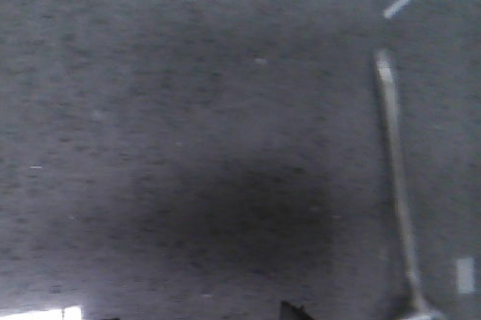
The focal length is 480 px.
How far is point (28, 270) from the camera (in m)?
0.234
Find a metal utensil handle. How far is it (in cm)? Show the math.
Location: (385, 65)
Edges: (383, 49), (417, 303)
Apparent span = sqrt((417 - 383)^2 + (303 - 49)^2) = 256 px
Real span ≈ 13.8 cm
Distance = focal length * real span / apparent span = 480 * 13.8 / 256 = 25.9 cm
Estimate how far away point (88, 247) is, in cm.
23.8
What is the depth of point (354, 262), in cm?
26.1
